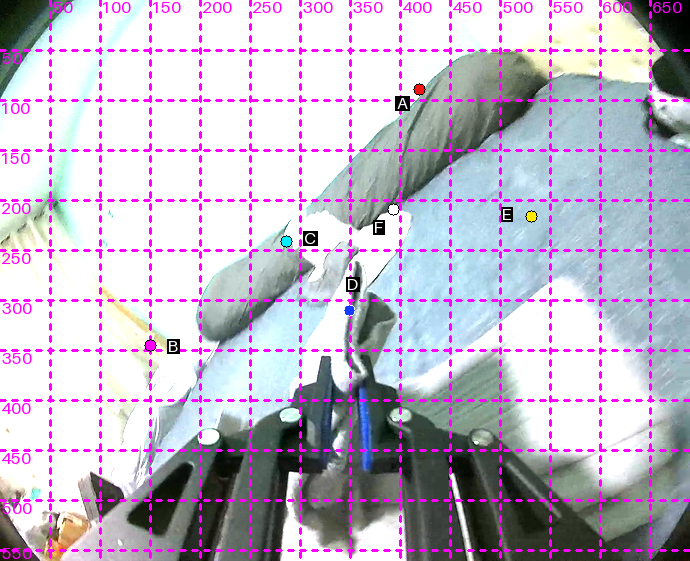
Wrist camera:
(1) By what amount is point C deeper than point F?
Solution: Approximately 15.7 cm
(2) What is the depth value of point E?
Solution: Approximately 30.9 cm
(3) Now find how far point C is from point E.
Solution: Approximately 80.2 cm
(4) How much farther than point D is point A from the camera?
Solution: Approximately 67.5 cm
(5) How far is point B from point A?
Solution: Approximately 229.2 cm
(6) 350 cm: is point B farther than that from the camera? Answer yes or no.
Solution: No
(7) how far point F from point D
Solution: Approximately 73.6 cm
